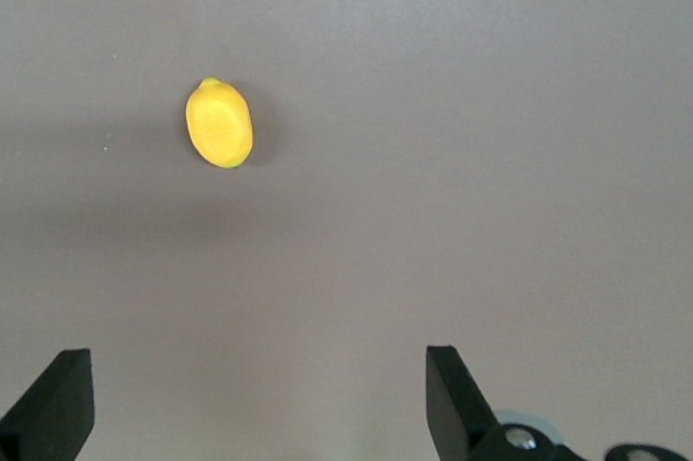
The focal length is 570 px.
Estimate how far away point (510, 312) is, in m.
0.633
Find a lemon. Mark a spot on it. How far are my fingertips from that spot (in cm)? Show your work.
Where the fingertips would meet: pixel (259, 357), depth ≈ 16.4 cm
Lemon: pixel (219, 123), depth ≈ 54.4 cm
Forward = object depth − fingertip depth = 54.4 − 16.4 = 38.0 cm
Right of the fingertips ≈ -6.4 cm
Down from the fingertips ≈ -8.6 cm
Total distance = √(forward² + right² + down²) = √(38.0² + (-6.4)² + (-8.6)²) = 39.5 cm
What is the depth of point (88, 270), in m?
0.629
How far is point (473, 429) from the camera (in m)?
0.113
